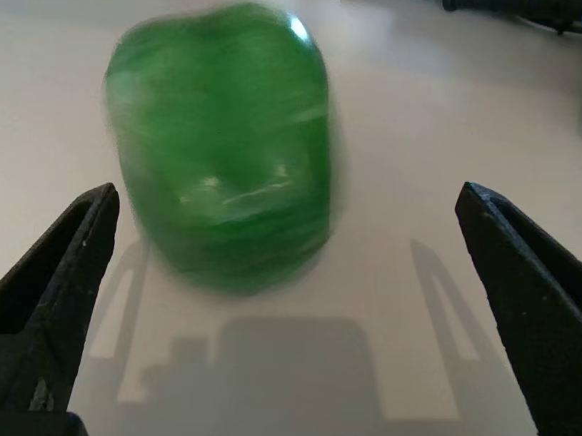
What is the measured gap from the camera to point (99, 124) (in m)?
0.233

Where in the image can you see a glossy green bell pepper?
(222, 144)

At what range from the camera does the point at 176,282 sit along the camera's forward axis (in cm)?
18.7

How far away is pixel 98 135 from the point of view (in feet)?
0.750

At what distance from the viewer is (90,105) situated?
239 millimetres

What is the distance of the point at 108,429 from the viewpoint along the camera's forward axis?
0.513 ft

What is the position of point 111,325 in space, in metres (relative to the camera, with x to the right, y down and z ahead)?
(-0.071, 0.043, 0.176)

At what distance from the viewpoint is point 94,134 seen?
229 mm

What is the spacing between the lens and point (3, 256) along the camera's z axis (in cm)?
18.9

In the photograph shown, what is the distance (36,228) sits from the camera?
0.647 feet
